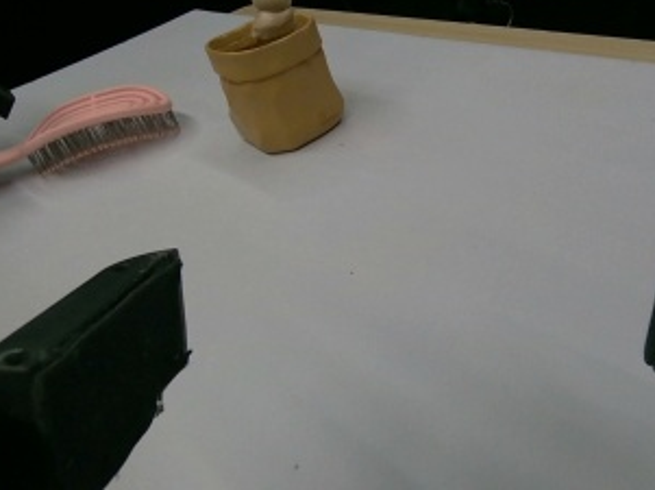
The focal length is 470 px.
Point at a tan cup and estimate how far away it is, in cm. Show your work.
Pixel: (279, 88)
Edge pixels: (263, 43), (302, 147)
Size in pixels = sqrt((302 - 263)^2 + (147 - 43)^2) = 111 px
Physical size ≈ 7.5 cm
Depth = focal length * physical size / size in pixels = 470 * 7.5 / 111 = 31.8 cm
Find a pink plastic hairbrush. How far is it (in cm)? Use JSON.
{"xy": [116, 116], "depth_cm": 37.1}
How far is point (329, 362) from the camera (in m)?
0.206
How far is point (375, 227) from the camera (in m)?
0.267
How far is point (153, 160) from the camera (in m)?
0.370
